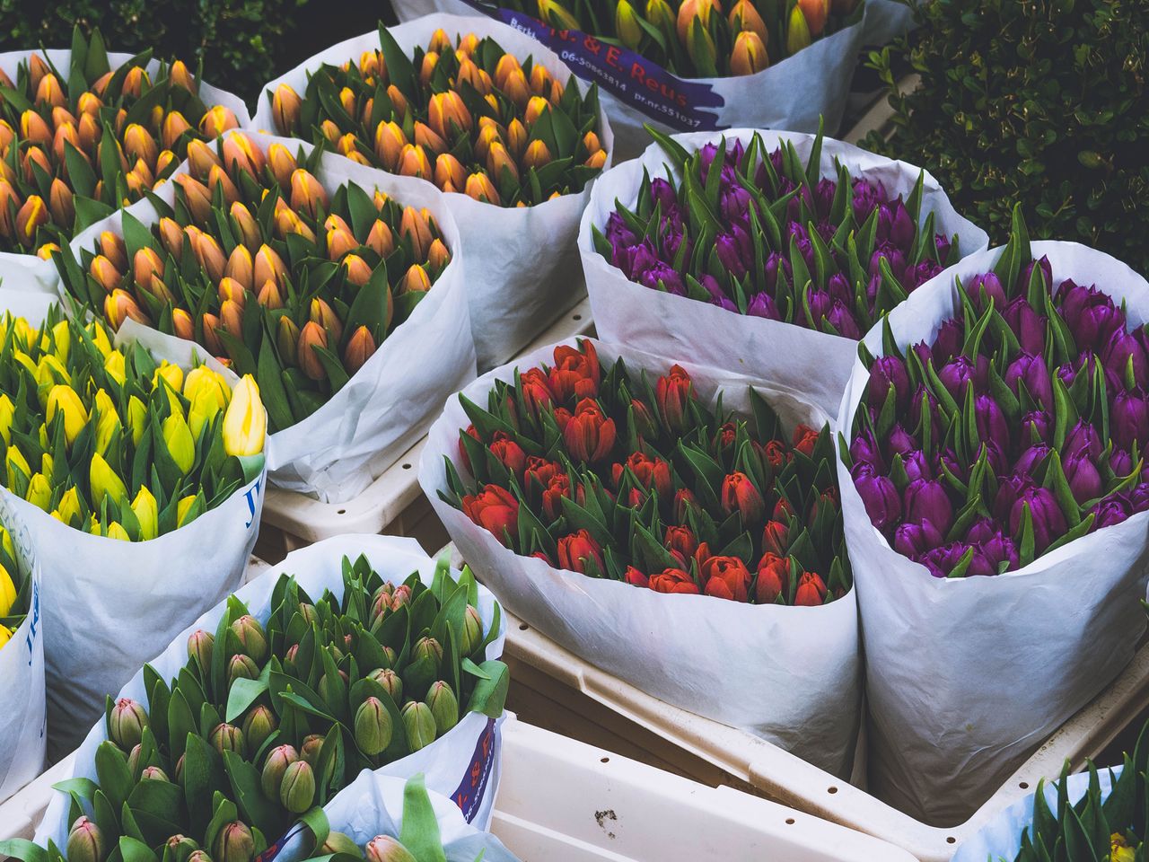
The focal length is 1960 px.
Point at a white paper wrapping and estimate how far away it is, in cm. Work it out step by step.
Pixel: (315, 581)
Opposite edges: (101, 715), (501, 653)
Span in pixels = sqrt((501 - 101)^2 + (715 - 653)^2) = 405 px
True span: about 26.7 cm
Distance from the camera = focal length * true span / span in pixels = 1960 * 26.7 / 405 = 129.2 cm
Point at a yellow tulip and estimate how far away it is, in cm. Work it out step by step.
Pixel: (245, 419)
Opposite edges: (241, 454), (249, 374)
Span in pixels = sqrt((249 - 241)^2 + (454 - 374)^2) = 80 px
True span: about 5.8 cm
Distance from the camera = focal length * true span / span in pixels = 1960 * 5.8 / 80 = 142.1 cm
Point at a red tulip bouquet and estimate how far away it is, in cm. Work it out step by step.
Pixel: (662, 532)
Opposite edges: (469, 388), (855, 673)
Span in pixels = sqrt((855 - 469)^2 + (673 - 388)^2) = 480 px
True span: about 33.9 cm
Distance from the camera = focal length * true span / span in pixels = 1960 * 33.9 / 480 = 138.4 cm
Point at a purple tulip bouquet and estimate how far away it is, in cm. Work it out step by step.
Pixel: (762, 250)
Opposite edges: (583, 258), (986, 241)
Span in pixels = sqrt((986 - 583)^2 + (258 - 241)^2) = 403 px
True span: about 31.3 cm
Distance from the camera = focal length * true span / span in pixels = 1960 * 31.3 / 403 = 152.2 cm
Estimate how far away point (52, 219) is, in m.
1.707
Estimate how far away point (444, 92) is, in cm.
176.1
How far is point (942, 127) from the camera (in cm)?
166.1
